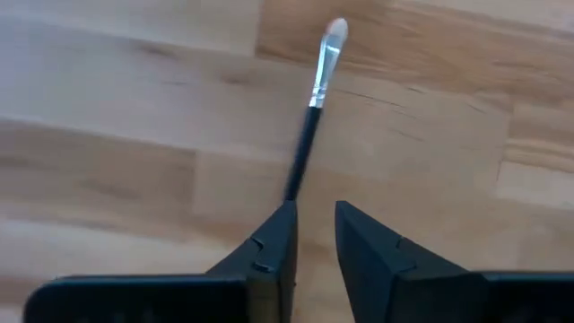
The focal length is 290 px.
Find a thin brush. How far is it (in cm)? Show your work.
Pixel: (334, 39)
Endpoints: (284, 198), (340, 18)
Size in the image = sqrt((340 - 284)^2 + (198 - 18)^2) = 189 px
True size: about 8.3 cm
Distance = focal length * true size / size in the image = 290 * 8.3 / 189 = 12.7 cm
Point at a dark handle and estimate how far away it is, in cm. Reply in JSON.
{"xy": [314, 111], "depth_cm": 12.9}
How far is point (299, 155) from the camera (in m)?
0.131
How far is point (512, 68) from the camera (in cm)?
13.0
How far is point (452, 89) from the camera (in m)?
0.130
